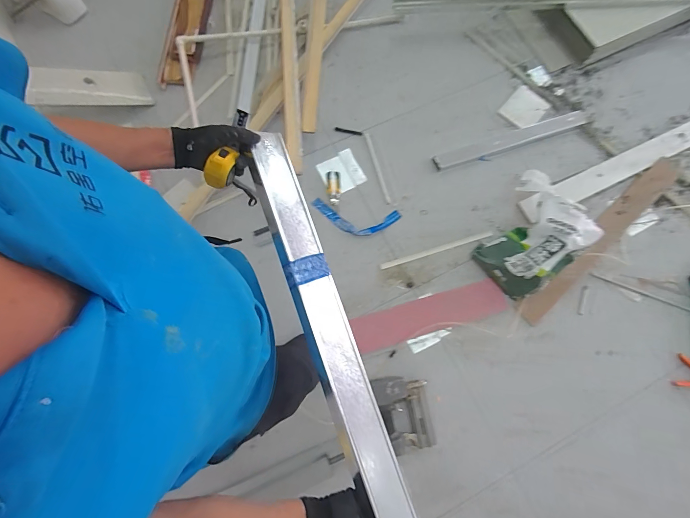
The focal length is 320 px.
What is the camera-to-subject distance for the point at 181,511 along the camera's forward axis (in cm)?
35.5

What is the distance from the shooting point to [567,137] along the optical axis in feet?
4.55

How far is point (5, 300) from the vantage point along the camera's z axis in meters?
0.14

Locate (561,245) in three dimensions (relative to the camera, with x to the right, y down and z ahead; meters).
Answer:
(0.763, -0.049, 1.134)

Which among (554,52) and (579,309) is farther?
(554,52)

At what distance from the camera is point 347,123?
4.869ft

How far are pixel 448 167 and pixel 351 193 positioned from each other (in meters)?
0.45

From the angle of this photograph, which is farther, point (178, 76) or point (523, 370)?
point (178, 76)

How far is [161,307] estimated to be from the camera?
248 millimetres

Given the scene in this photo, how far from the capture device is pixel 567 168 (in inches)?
54.20

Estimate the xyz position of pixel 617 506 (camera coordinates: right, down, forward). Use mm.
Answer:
(915, 830, 1081)

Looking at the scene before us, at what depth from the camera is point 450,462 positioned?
3.856ft

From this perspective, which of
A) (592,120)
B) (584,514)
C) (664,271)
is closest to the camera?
(584,514)

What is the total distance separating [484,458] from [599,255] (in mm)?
882

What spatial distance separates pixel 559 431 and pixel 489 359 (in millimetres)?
321

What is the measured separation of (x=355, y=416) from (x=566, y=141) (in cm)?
149.7

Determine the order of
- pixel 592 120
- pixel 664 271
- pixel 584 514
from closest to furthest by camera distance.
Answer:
pixel 584 514, pixel 664 271, pixel 592 120

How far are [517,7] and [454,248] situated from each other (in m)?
1.05

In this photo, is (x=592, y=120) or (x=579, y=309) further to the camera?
(x=592, y=120)

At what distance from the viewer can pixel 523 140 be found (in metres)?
1.42

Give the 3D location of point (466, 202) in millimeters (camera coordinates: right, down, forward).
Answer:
(531, -246, 1409)

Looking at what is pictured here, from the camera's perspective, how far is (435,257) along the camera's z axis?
1369mm

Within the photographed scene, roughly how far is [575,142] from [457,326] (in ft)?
3.12
